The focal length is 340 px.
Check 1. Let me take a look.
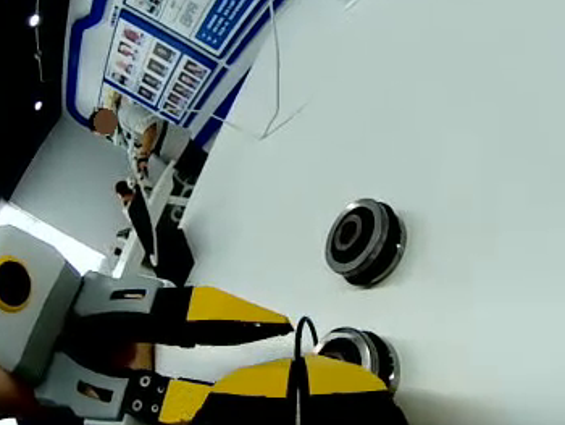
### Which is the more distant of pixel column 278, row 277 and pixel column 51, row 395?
pixel column 278, row 277

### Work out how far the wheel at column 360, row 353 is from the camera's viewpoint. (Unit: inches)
5.0 inches

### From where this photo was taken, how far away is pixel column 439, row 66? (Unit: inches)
7.7 inches

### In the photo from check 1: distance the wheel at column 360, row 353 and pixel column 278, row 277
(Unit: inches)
5.2 inches

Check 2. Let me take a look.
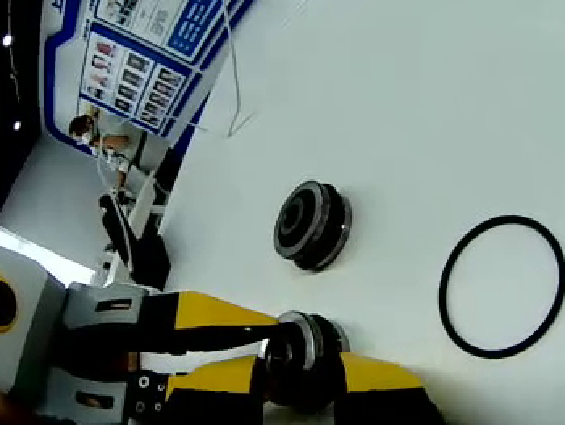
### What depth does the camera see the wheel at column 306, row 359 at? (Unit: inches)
4.9 inches

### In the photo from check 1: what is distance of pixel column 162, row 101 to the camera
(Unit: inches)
133.5 inches

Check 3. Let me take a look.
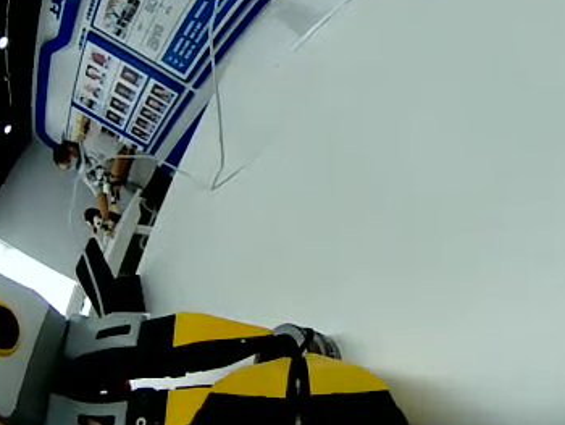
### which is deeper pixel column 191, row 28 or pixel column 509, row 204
pixel column 191, row 28

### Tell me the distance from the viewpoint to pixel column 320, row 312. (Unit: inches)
6.4 inches

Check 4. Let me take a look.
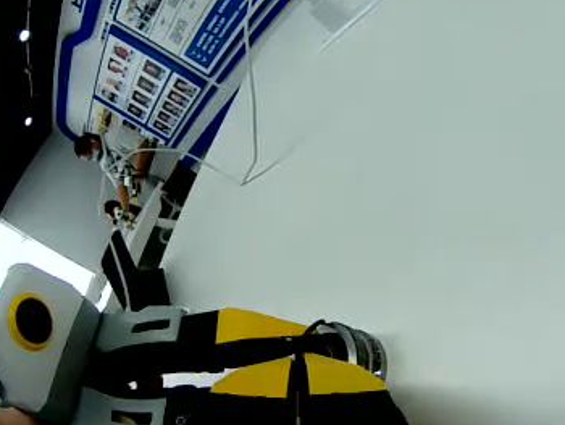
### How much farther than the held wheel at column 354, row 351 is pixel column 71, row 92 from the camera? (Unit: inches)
123.7 inches

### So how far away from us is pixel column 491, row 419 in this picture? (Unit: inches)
3.2 inches

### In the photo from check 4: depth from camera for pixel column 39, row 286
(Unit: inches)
5.5 inches

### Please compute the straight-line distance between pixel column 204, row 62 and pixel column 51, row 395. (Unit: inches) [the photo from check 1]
122.5 inches

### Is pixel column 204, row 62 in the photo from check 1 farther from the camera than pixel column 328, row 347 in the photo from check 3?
yes

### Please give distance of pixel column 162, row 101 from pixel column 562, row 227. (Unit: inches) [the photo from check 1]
148.9 inches

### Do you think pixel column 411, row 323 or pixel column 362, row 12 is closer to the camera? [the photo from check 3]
pixel column 411, row 323

